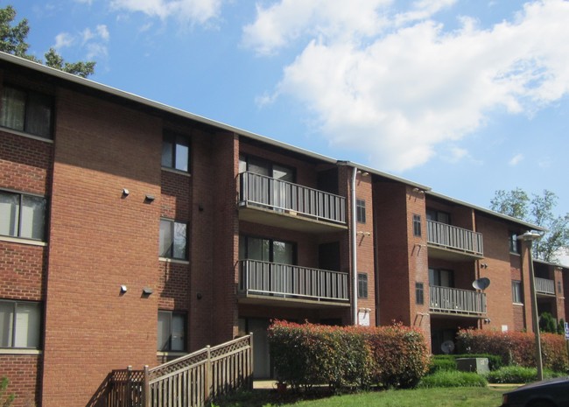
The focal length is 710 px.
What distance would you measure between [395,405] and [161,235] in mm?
9046

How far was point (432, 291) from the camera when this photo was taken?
31.0 metres

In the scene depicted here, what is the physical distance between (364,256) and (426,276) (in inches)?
172

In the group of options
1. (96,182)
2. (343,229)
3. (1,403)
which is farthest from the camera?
(343,229)

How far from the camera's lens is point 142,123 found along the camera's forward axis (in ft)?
71.5

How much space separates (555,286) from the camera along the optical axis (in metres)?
45.7

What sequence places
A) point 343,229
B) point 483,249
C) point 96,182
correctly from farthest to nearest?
point 483,249, point 343,229, point 96,182

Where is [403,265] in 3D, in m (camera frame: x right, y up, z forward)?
(4.98, -2.59, 29.77)

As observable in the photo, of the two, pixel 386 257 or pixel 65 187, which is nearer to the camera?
pixel 65 187

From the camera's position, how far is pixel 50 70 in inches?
715

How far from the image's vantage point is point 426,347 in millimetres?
22625

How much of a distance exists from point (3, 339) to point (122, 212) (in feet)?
16.2

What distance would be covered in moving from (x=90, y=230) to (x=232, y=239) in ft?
15.5

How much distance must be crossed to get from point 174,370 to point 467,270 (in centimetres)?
2066

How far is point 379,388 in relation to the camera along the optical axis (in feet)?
70.9

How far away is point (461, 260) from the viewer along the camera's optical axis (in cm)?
3503

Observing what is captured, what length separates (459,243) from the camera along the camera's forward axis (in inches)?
1298

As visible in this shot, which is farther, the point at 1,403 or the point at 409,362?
the point at 409,362

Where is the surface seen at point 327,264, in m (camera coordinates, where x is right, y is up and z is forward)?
(1.65, -2.34, 27.25)

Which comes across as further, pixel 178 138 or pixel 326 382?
pixel 178 138

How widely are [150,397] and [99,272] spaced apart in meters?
4.07

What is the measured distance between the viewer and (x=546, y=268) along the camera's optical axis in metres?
46.6

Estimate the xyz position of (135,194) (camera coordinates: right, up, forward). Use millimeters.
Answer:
(-4409, 259, 21109)
